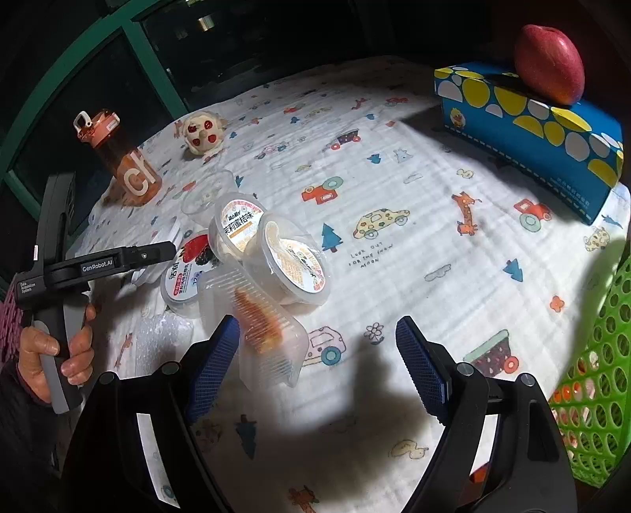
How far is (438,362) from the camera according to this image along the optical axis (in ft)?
0.243

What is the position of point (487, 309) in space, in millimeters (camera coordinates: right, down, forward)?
(110, 35, 126)

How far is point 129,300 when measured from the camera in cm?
24.0

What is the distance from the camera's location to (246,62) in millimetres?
473

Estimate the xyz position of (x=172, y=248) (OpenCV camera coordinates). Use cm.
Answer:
(-14.4, -0.7, 21.0)

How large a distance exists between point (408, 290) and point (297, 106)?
0.427 metres

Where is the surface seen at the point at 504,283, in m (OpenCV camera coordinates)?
(0.129, 0.020, 0.130)

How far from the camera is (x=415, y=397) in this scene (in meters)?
0.113

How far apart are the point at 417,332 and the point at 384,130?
0.273 meters

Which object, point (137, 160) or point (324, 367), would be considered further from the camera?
point (137, 160)

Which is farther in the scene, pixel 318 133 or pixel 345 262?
pixel 318 133

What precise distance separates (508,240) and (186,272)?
0.919 ft

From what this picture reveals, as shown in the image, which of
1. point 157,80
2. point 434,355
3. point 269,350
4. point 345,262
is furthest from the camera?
point 157,80

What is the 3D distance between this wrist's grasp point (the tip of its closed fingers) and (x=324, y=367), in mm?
38

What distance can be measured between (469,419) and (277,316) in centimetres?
10.3

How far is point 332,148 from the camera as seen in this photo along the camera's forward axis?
283 millimetres

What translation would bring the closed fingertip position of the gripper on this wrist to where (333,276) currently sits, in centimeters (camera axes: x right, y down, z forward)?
(1.0, -2.0, 5.2)

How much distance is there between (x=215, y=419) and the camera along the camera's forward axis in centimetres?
13.5

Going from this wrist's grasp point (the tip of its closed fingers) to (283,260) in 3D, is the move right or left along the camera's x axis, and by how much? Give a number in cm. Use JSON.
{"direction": "left", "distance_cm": 2.1}

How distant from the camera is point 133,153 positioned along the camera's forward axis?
32.2 centimetres

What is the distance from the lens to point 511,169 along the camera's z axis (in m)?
0.183

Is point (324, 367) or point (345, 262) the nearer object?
point (324, 367)

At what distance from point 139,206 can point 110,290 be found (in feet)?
0.663

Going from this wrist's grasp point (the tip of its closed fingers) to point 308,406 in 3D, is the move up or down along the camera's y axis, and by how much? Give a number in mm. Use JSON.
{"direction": "down", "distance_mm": 57}

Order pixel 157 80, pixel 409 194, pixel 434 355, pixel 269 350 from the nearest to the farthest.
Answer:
pixel 434 355 < pixel 269 350 < pixel 409 194 < pixel 157 80

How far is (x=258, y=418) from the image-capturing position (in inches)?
5.13

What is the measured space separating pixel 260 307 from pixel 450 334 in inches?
4.52
